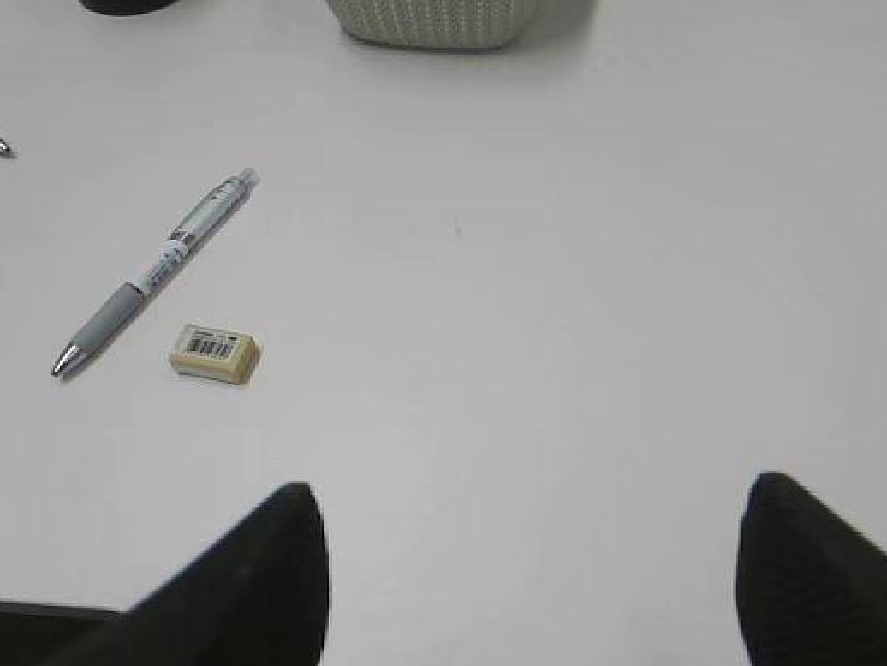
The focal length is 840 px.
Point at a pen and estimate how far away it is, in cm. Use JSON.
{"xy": [154, 274], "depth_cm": 41.3}
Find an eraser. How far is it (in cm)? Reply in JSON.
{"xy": [216, 351], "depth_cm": 38.3}
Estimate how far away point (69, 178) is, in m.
0.46
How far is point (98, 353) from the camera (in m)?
0.40
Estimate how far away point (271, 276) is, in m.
0.42
